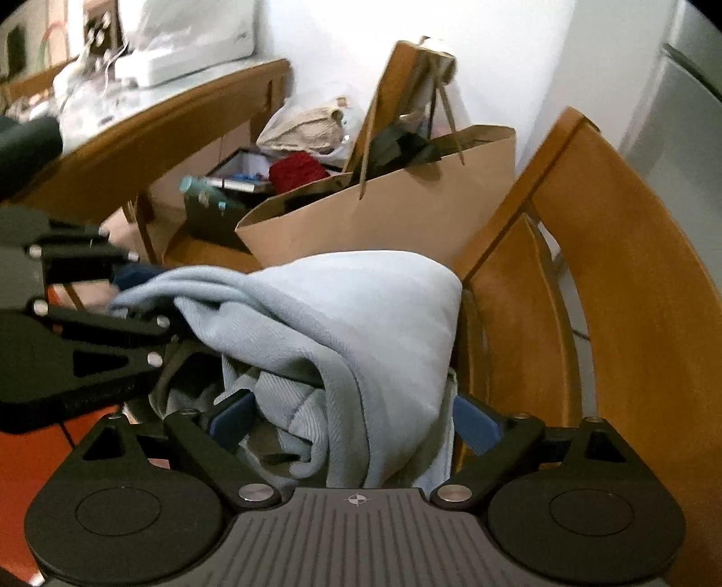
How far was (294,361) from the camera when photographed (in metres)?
0.138

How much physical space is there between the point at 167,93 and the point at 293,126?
0.303 metres

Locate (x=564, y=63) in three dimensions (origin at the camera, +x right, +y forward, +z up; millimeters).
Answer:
(426, 451, 519)

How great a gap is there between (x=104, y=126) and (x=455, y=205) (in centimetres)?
54.0

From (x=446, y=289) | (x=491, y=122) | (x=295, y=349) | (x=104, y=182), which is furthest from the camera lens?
(x=491, y=122)

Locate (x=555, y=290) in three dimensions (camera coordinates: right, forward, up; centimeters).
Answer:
(15.4, 23.2, 1.9)

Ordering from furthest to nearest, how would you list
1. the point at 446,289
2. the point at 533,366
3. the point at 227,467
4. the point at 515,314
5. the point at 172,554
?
the point at 446,289
the point at 515,314
the point at 533,366
the point at 227,467
the point at 172,554

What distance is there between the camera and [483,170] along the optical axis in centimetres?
41.2

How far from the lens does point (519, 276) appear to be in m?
0.274

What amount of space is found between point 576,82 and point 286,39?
2.291 feet

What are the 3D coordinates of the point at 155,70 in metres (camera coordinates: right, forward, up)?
(-0.406, 0.447, 0.487)

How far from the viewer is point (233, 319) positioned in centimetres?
14.5

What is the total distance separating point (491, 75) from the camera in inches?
23.50

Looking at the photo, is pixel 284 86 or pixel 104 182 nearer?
pixel 104 182

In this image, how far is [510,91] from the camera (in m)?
0.611

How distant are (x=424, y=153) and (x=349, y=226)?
131mm

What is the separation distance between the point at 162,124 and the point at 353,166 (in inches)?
13.44

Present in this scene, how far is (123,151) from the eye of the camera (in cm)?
36.9

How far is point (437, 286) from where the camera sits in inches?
11.93

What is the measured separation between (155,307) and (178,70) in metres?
0.687

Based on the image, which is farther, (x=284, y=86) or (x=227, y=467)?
(x=284, y=86)

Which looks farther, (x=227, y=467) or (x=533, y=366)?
(x=533, y=366)

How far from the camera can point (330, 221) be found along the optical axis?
38.2 centimetres
